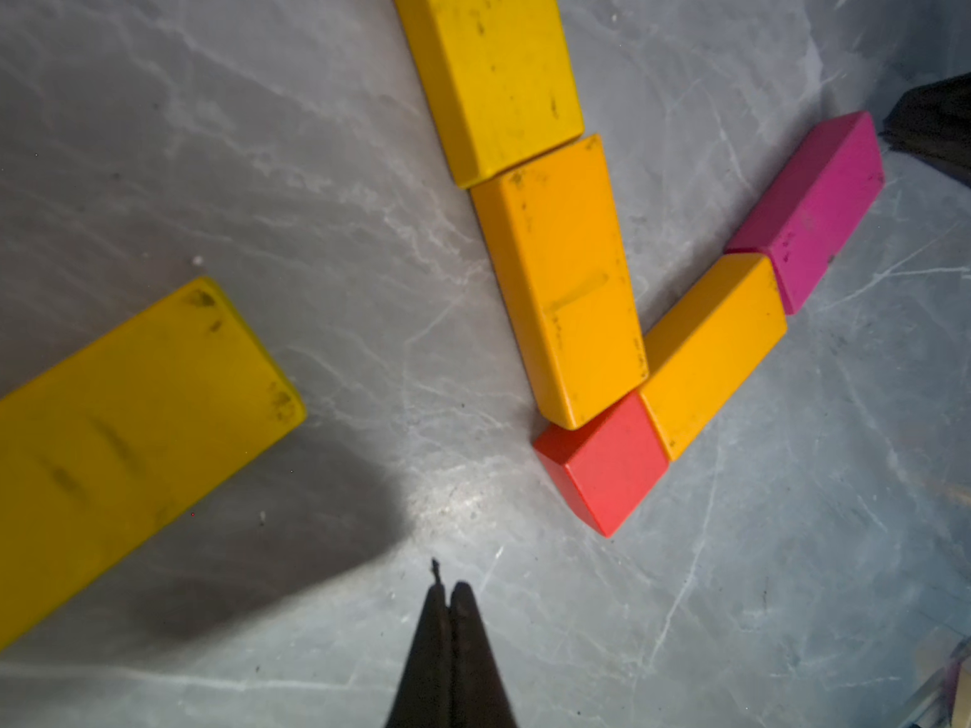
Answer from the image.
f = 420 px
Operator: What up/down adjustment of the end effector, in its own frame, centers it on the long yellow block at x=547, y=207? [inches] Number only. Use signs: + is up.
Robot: 3.0
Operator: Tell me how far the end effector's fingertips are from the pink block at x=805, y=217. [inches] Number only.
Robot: 6.1
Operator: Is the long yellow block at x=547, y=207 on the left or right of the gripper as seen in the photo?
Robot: right
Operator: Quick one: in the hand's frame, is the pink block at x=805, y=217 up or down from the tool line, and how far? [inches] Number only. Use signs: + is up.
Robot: 2.7
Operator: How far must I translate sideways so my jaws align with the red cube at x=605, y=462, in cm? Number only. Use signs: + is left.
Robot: -4.2
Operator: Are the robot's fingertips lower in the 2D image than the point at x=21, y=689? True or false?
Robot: False.
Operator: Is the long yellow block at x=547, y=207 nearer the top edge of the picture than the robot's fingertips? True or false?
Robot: True.
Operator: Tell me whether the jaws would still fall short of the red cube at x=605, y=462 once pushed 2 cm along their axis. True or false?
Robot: True.
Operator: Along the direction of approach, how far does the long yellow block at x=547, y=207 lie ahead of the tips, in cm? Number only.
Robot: 3.7
